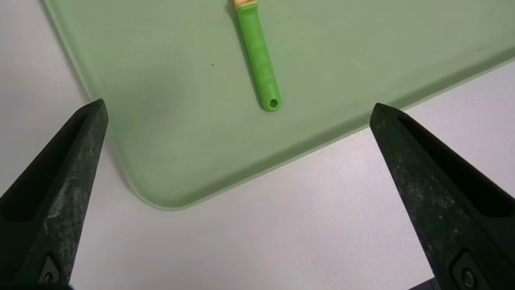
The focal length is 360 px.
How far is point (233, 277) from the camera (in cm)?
27.0
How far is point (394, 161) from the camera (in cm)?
10.7
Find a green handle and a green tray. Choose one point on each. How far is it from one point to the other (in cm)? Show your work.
Green handle: at (247, 12), depth ≈ 25.1 cm
Green tray: at (406, 5), depth ≈ 26.9 cm
Gap across the image ≈ 12.4 cm
Depth gap = 26.9 − 25.1 = 1.8 cm
Straight-line distance = √(gap across the image² + depth gap²) = √(12.4² + 1.8²) = 12.5 cm
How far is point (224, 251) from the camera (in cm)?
26.8
